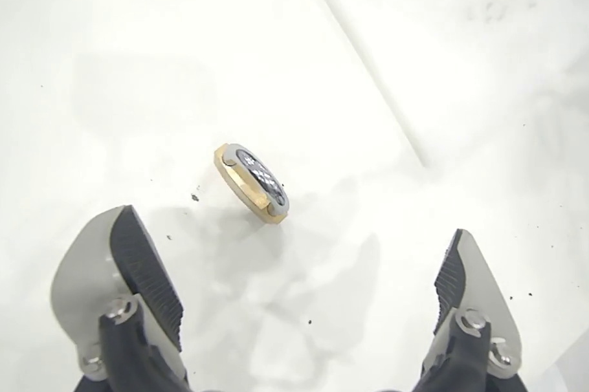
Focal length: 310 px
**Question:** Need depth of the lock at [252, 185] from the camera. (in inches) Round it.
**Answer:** 6in

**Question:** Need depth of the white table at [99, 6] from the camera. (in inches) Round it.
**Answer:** 6in

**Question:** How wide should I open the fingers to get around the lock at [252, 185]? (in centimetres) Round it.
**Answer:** 2cm

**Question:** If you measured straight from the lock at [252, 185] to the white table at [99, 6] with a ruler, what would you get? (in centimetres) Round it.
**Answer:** 13cm

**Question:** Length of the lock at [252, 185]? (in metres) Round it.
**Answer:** 0.05m

